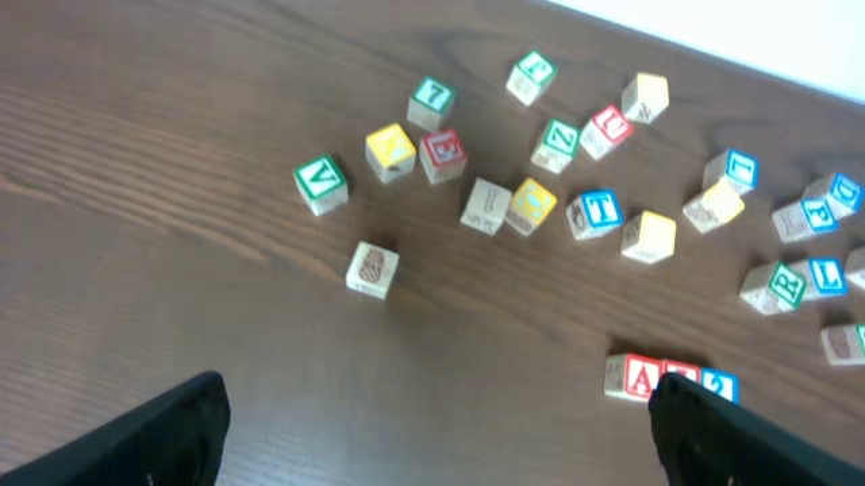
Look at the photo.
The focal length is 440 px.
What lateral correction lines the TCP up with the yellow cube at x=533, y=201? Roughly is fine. I'd say 8 cm to the right.
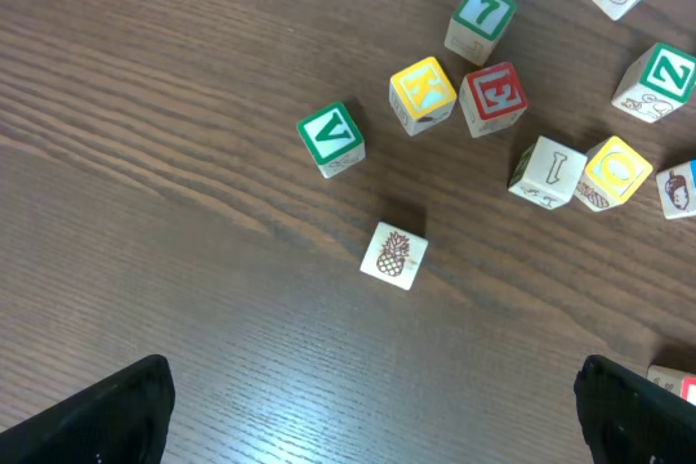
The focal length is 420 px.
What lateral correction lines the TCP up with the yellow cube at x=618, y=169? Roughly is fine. I'd say 14 cm to the right.
